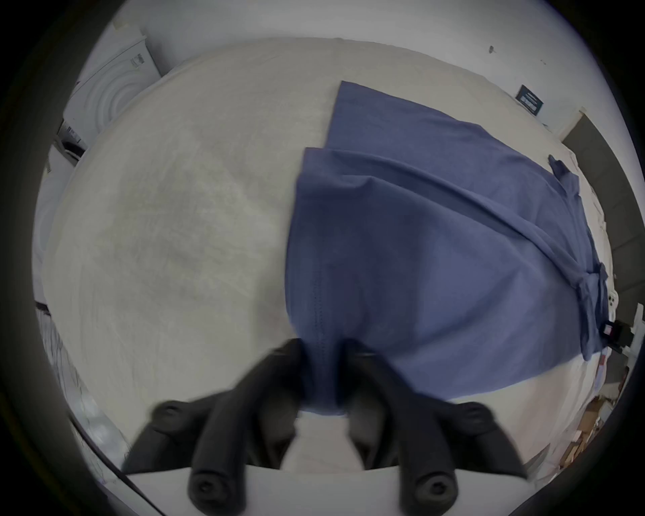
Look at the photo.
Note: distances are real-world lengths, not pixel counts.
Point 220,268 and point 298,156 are 10.4 cm apart.
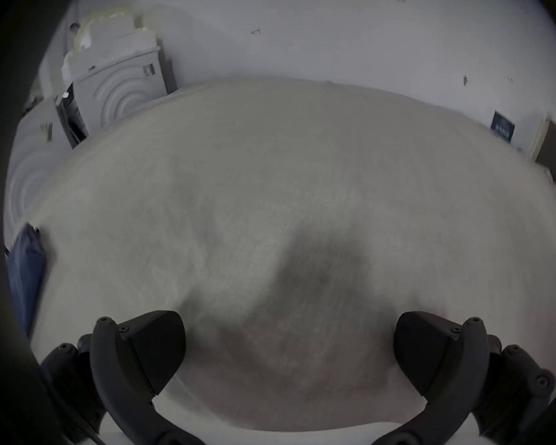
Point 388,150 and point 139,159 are 28.4 cm apart.
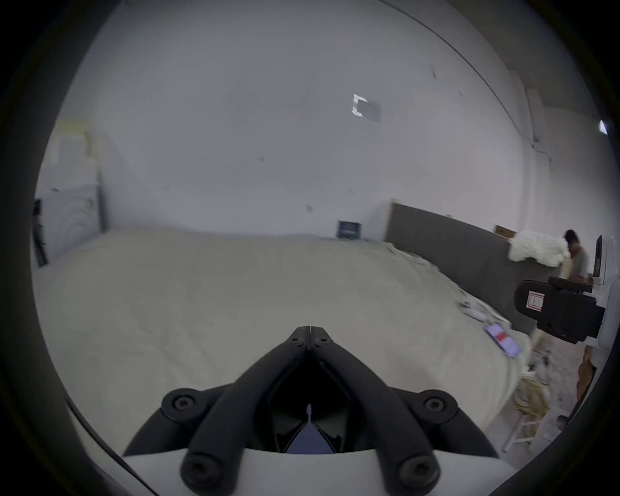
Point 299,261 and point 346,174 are 73.5 cm apart.
